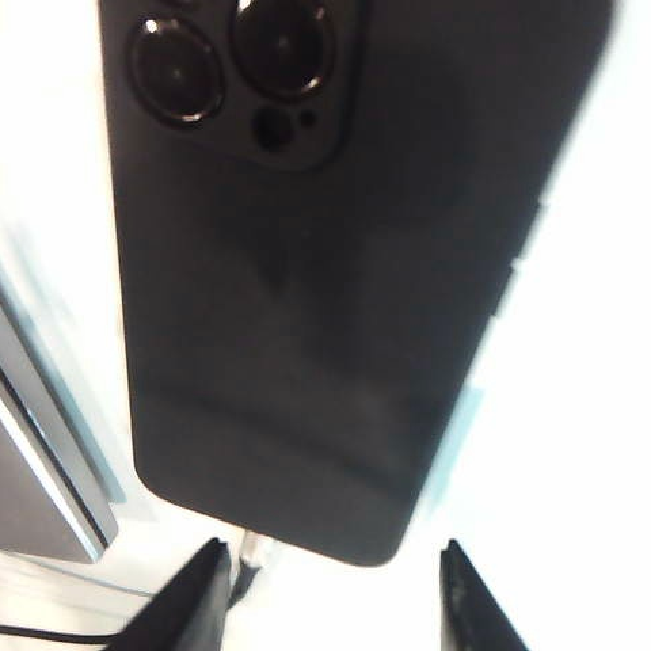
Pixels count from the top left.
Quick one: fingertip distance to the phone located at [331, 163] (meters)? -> 0.067 m
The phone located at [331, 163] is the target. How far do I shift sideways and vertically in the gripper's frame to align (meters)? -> left 0.003 m, up 0.049 m
